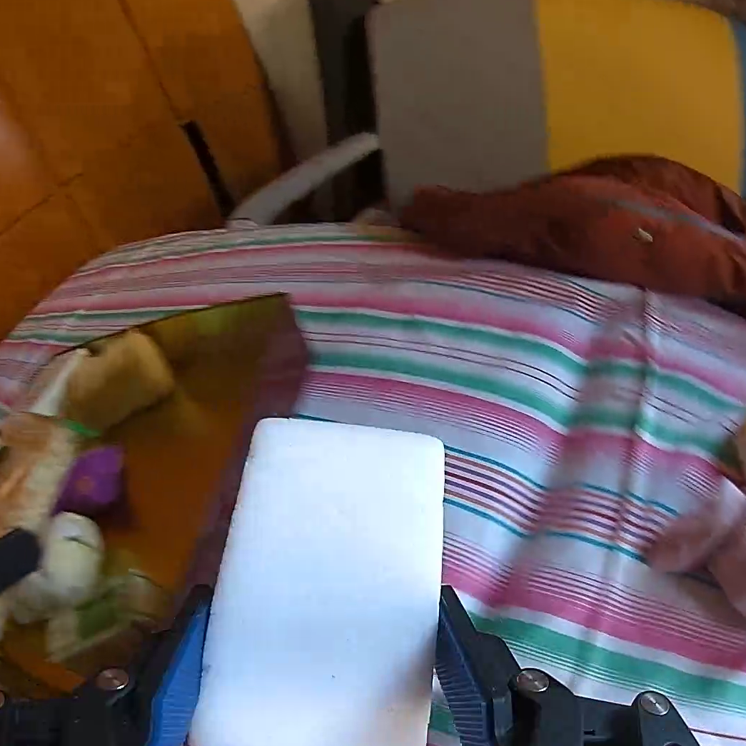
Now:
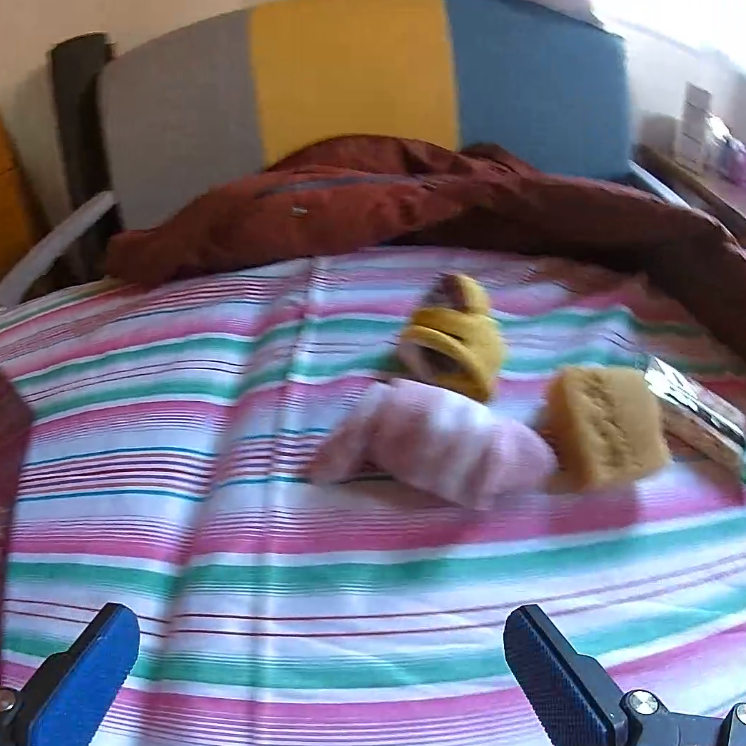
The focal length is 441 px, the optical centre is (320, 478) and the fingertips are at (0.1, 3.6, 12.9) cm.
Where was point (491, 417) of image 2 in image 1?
out of view
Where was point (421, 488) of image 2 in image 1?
[741, 611]
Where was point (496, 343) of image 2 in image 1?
out of view
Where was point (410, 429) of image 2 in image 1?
out of view
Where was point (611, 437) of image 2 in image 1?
out of view
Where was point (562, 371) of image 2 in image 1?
out of view
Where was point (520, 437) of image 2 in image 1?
out of view
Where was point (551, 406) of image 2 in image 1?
out of view
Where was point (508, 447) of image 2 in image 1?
out of view
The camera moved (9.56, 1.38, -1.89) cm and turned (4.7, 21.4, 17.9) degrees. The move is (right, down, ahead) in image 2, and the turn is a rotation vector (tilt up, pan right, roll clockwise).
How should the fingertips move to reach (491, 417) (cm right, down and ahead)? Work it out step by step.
Same point in image 1: out of view, so can't triangulate
Estimated depth ≈ 18.9 cm
Right of the camera ≈ 7.8 cm
Down from the camera ≈ -2.8 cm
From the fingertips = (right, down, depth) − fingertips = (7.8, -2.8, 18.9) − (0.1, 3.6, 12.9) = (7.7, -6.4, 6.0) cm
Is that point where the fingertips would close? no
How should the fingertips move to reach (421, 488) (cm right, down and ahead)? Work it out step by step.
Same point in image 1: (741, 611)
Lens distortion: too large to triangulate
Estimated depth ≈ 20.1 cm
Right of the camera = (x − centre x) × depth / focal length = (421 − 320) × 20.1 / 441 = 4.6 cm
Down from the camera = (y − centre y) × depth / focal length = (488 − 478) × 20.1 / 441 = 0.5 cm
From the fingertips = (right, down, depth) − fingertips = (4.6, 0.5, 20.1) − (0.1, 3.6, 12.9) = (4.5, -3.1, 7.2) cm
Is that point where the fingertips would close? no
